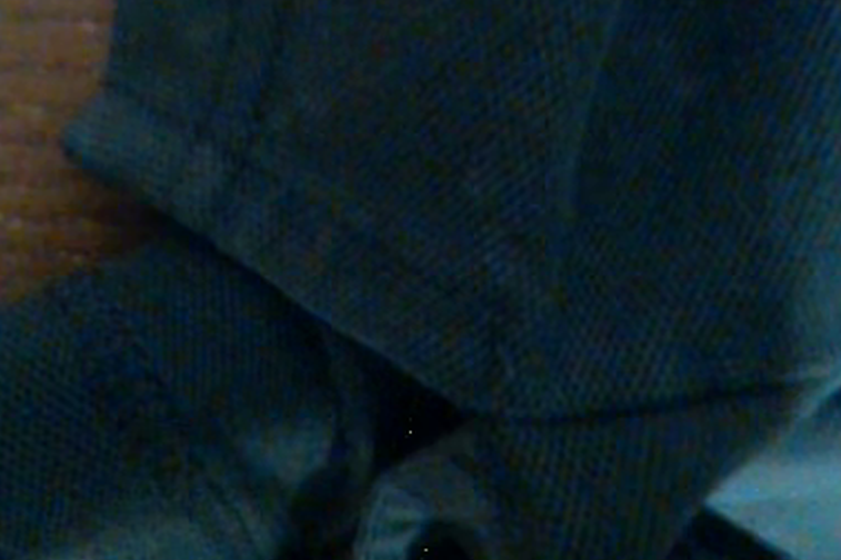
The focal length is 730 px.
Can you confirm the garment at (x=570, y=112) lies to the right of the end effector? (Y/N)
Y
